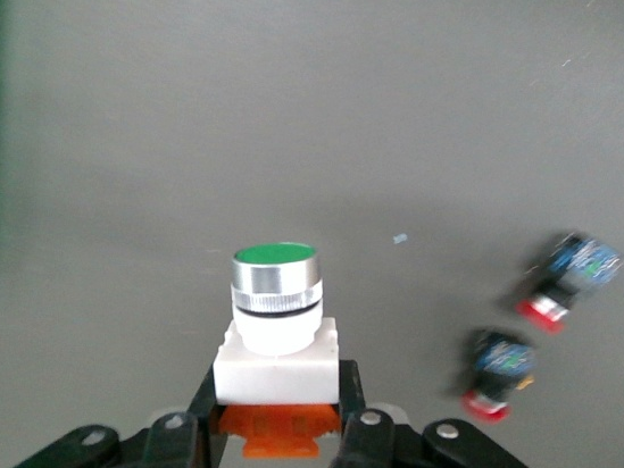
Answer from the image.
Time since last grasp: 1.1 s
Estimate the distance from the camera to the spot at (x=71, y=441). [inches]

4.2

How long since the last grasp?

1.1 s

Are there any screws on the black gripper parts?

Yes, there are silver screws on the black parts.

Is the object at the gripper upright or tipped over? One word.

Upright

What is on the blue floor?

The surface is grey, not blue.

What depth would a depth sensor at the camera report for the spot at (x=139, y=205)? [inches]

14.3

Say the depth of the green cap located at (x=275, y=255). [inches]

5.3

